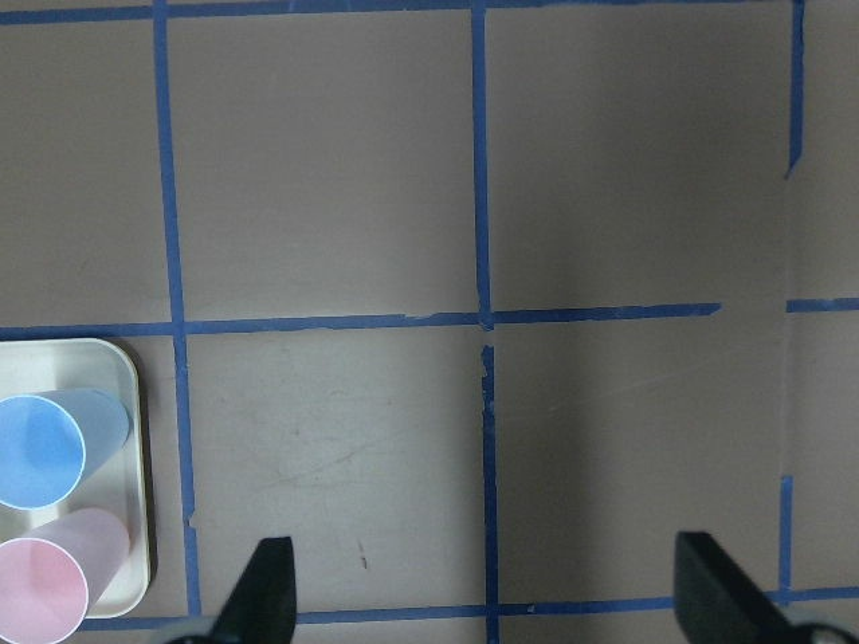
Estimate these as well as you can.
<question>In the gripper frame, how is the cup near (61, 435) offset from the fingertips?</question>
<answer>30 cm left, 6 cm down and 31 cm forward</answer>
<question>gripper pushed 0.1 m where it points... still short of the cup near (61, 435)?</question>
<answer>yes</answer>
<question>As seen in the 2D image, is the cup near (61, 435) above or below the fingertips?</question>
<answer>above</answer>
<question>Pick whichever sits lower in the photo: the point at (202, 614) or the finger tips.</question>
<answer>the point at (202, 614)</answer>
